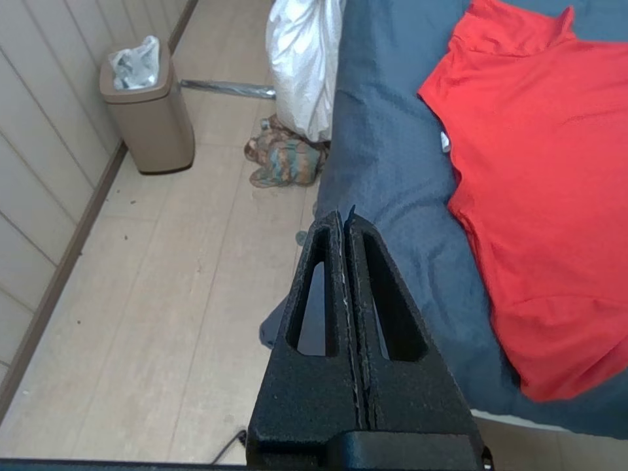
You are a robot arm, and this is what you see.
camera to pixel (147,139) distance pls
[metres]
1.340 m
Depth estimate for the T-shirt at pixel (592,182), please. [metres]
0.504 m
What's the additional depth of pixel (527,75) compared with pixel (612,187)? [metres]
0.098 m
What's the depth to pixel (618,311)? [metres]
0.427 m
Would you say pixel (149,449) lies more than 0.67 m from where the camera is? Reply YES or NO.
YES
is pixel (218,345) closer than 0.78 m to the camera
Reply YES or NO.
NO
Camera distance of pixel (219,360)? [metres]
1.104 m
